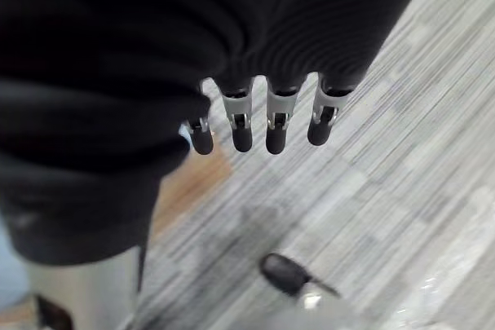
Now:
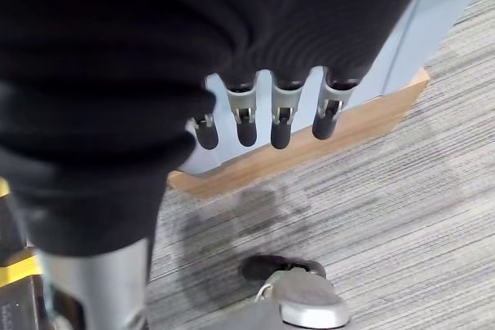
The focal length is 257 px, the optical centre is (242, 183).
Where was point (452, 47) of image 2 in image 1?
hidden
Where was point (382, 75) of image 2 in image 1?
hidden
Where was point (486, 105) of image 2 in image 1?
hidden
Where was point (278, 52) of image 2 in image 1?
on the gripper
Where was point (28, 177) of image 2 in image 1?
on the gripper
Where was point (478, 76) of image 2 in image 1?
hidden
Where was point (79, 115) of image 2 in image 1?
on the gripper
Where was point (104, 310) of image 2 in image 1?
on the gripper
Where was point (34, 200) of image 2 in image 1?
on the gripper
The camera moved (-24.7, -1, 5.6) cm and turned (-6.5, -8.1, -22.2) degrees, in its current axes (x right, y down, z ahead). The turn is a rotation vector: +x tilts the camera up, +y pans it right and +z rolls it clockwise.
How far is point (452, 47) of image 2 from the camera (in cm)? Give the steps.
Match in image 1: hidden, so can't triangulate
Depth by eye ≈ 58.1 cm
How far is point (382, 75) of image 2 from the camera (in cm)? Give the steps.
Match in image 1: hidden, so can't triangulate
Depth by eye ≈ 36.2 cm
